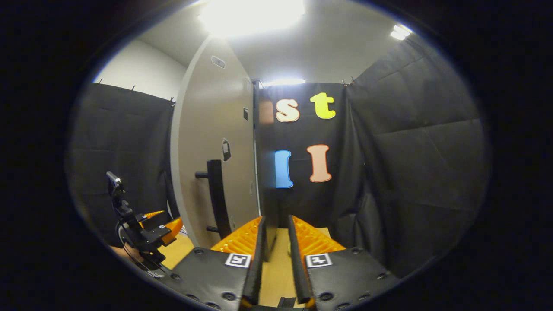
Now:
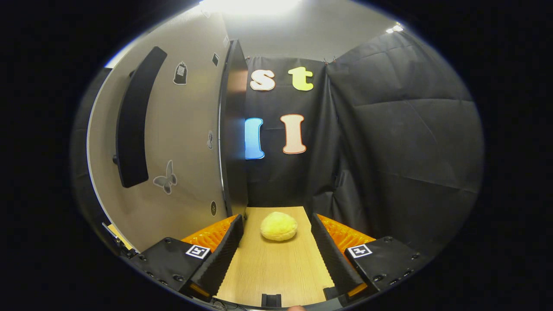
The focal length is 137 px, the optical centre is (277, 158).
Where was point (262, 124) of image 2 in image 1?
[290, 155]
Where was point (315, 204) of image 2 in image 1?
[339, 225]
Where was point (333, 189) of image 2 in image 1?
[356, 211]
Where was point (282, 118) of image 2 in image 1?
[309, 149]
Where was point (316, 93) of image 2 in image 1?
[339, 120]
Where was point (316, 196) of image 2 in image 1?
[341, 218]
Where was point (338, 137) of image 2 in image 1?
[361, 163]
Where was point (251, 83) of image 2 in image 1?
[277, 114]
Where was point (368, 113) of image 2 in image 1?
[387, 142]
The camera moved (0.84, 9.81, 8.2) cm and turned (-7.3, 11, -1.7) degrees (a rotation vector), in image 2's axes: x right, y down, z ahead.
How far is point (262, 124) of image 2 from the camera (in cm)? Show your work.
Same point in image 1: (290, 155)
Lens distortion: too large to triangulate
Depth ≈ 83.8 cm
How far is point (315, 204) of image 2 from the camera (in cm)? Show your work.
Same point in image 1: (339, 225)
Lens distortion: too large to triangulate
Depth ≈ 91.4 cm
